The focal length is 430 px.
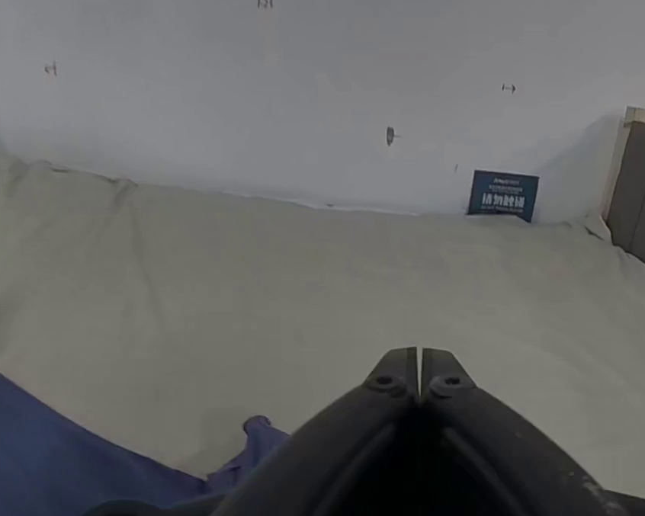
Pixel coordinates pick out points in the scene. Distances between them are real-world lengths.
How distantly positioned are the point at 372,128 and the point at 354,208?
20.4 cm

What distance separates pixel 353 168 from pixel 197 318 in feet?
1.959

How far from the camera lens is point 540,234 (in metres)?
0.910

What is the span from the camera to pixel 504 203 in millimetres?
1033

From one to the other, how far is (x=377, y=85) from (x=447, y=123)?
0.627 feet

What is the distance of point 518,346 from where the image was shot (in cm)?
54.9

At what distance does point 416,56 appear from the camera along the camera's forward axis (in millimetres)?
903

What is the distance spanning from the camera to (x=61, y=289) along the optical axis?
599 mm

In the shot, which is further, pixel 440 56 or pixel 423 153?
pixel 423 153

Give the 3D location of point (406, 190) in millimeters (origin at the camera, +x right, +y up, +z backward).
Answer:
(207, 167, -1048)

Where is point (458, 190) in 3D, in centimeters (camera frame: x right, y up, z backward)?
(33.8, 16.6, -103.2)

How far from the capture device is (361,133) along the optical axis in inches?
39.37

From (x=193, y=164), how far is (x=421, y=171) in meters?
0.584

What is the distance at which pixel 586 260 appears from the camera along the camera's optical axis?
779 millimetres

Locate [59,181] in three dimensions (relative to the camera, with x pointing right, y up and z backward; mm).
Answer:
(-665, 151, -966)

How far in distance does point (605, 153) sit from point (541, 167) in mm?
192

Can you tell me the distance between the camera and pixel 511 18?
828 mm

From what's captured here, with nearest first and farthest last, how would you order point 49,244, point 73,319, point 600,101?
point 73,319, point 49,244, point 600,101

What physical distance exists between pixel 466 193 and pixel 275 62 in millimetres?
574

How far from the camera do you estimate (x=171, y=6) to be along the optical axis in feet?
3.017

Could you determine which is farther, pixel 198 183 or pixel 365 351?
pixel 198 183

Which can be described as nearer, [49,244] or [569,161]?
[49,244]

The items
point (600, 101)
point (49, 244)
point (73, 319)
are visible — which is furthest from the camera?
point (600, 101)
